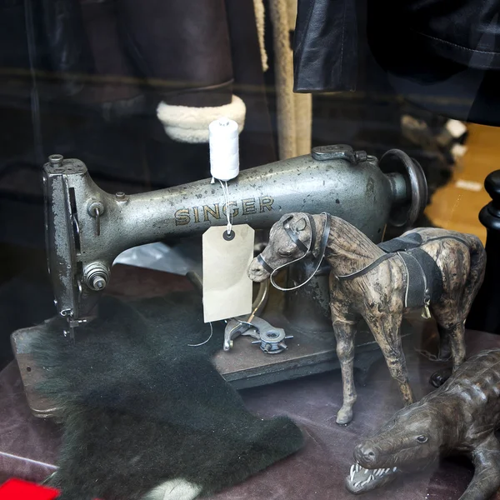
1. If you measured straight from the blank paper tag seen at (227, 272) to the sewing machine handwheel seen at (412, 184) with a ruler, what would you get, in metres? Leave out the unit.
0.27
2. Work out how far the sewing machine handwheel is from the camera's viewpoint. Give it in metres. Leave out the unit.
1.42
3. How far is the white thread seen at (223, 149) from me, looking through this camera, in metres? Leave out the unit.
1.36
